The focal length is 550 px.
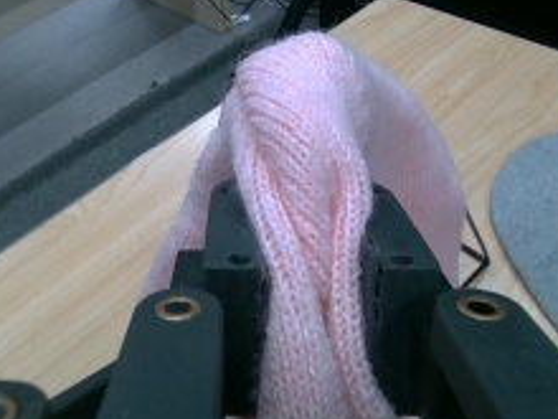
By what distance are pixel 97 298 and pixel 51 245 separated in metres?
0.082

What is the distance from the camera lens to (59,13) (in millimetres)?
1962

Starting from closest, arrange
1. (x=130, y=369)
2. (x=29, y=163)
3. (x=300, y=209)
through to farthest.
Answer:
(x=130, y=369)
(x=300, y=209)
(x=29, y=163)

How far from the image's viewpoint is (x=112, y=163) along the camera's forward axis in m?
1.413

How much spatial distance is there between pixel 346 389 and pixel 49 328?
1.347 ft

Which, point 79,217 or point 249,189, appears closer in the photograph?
point 249,189

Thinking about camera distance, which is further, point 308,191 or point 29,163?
point 29,163

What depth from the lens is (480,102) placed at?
1.874 feet

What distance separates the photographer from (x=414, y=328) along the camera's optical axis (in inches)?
3.27

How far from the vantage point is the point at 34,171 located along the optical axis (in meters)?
1.424

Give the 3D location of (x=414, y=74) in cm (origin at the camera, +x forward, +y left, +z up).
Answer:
(61.3, -14.8, 14.9)

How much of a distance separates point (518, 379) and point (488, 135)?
51.6 cm

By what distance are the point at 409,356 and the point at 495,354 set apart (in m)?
0.020

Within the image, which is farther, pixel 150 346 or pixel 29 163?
pixel 29 163

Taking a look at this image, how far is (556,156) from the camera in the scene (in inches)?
19.98

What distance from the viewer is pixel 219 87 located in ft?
5.216

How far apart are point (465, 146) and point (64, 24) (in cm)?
178.3

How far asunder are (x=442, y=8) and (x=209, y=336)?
1.741 metres

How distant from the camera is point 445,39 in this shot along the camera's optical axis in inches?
25.59

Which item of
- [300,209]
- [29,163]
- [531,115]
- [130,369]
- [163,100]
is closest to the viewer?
[130,369]

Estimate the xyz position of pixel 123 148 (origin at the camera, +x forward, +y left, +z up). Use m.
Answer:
(1.449, 0.420, 0.164)

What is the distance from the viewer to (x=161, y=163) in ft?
1.813

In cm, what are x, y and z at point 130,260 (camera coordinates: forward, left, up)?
(47.7, 13.1, -4.4)
